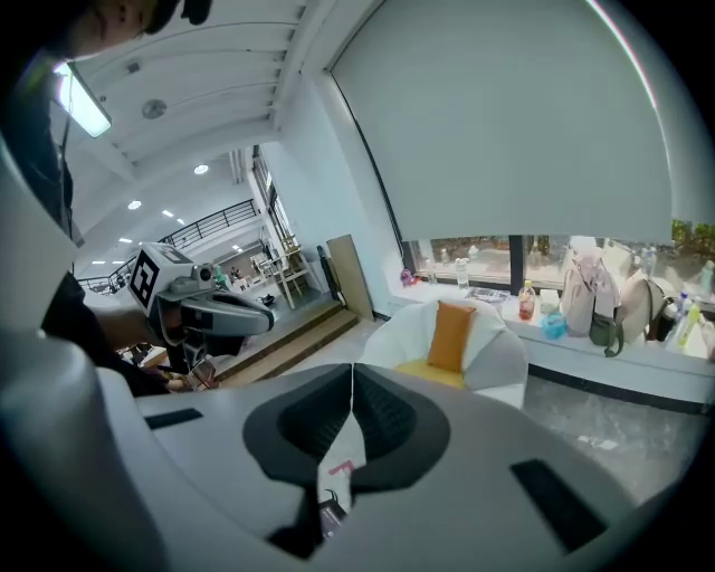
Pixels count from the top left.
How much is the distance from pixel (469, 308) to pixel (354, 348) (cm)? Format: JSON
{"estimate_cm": 116}
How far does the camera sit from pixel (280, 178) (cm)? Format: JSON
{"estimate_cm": 248}
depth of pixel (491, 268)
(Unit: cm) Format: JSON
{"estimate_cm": 109}
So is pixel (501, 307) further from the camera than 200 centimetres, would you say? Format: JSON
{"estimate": false}
